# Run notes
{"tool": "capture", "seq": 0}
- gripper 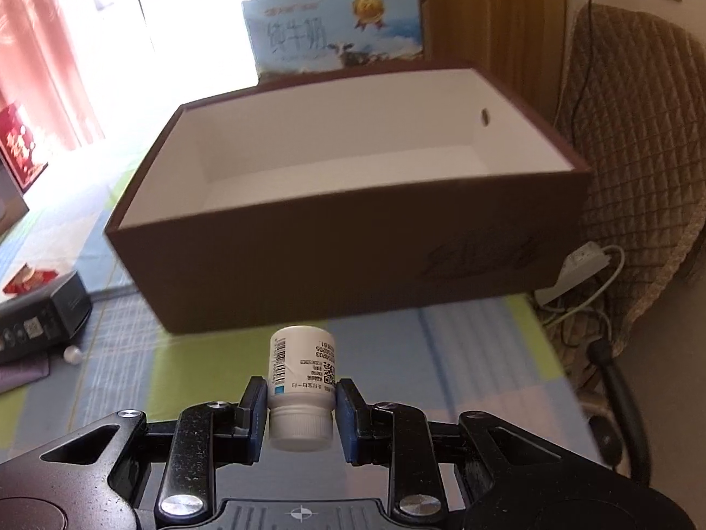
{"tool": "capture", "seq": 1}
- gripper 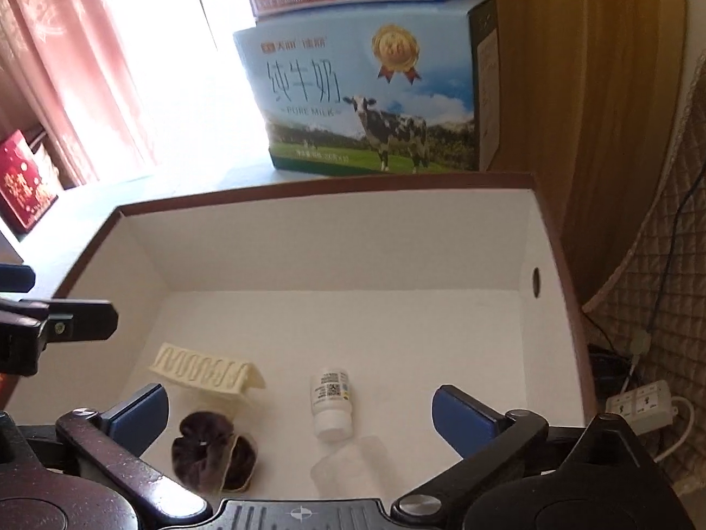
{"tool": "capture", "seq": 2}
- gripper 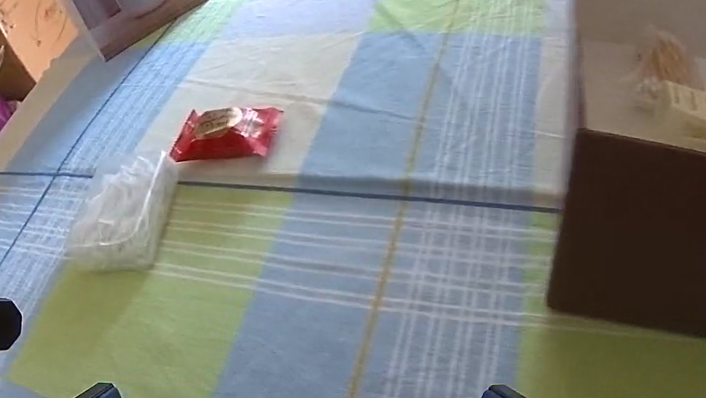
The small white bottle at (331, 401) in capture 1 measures 3 cm across.
